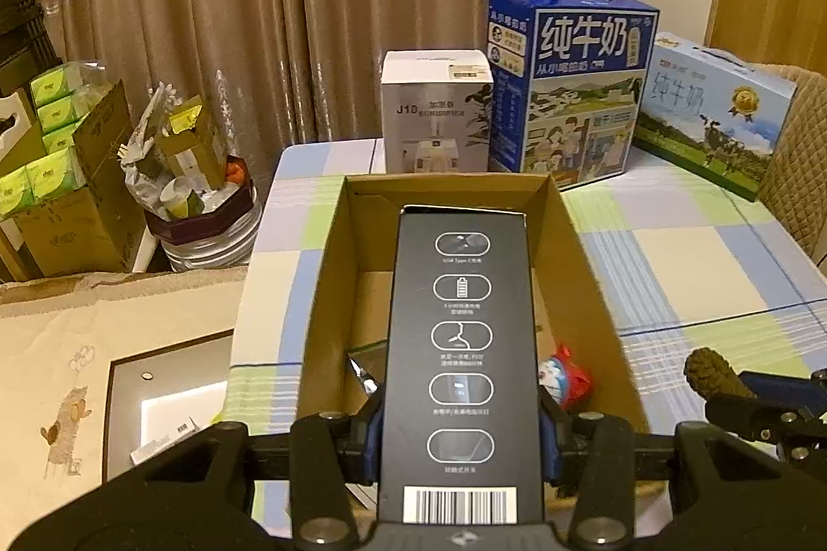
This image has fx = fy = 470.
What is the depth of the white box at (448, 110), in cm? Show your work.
Real size ≈ 13.1 cm
Edge pixels: (381, 111), (489, 110)
Size in pixels = √((489 - 381)² + (111 - 110)²) = 108 px
Depth = focal length · real size / size in pixels = 470 · 13.1 / 108 = 57.0 cm
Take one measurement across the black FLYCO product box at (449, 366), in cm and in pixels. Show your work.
Real size ≈ 4.0 cm
Edge pixels: (387, 363), (537, 371)
Size in pixels = √((537 - 387)² + (371 - 363)²) = 150 px
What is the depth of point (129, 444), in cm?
56.8
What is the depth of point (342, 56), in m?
1.42
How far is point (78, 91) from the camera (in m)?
0.89
